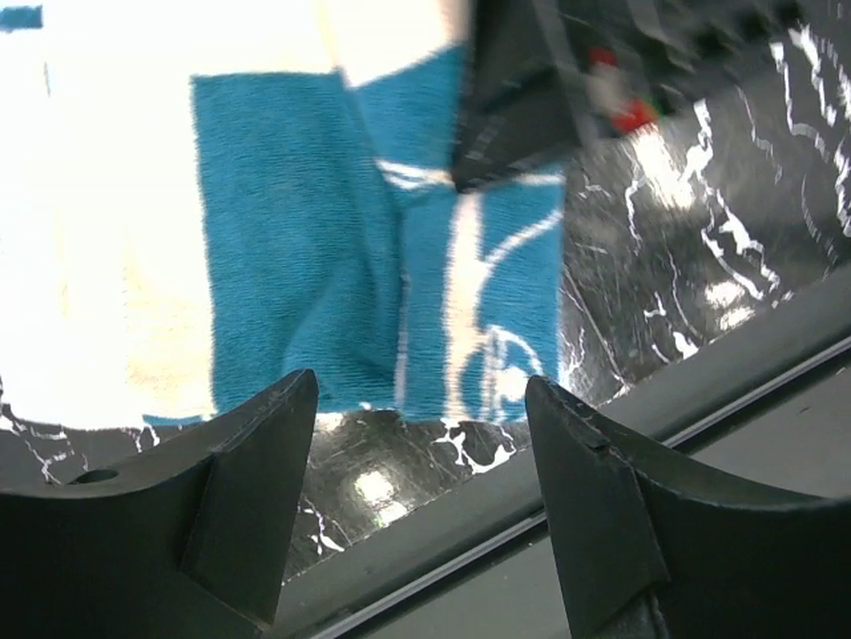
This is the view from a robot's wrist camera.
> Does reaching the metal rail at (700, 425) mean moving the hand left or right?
Right.
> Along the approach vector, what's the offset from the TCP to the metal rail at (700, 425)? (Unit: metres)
Approx. 0.044 m.
